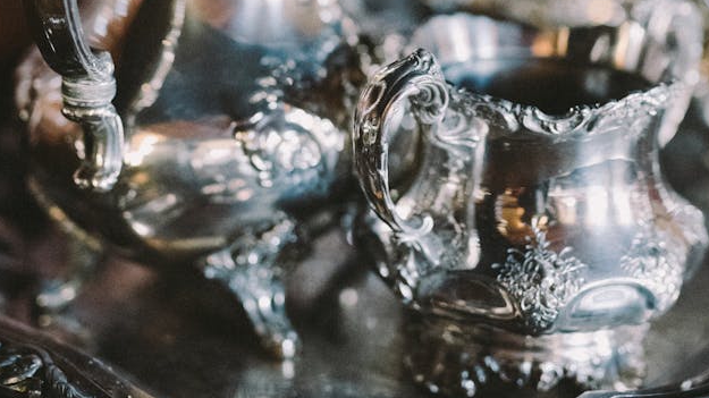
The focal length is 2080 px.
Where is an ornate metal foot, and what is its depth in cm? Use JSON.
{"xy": [259, 282], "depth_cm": 65.8}
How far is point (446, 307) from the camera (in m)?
0.628
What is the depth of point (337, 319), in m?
0.680
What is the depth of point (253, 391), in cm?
63.5
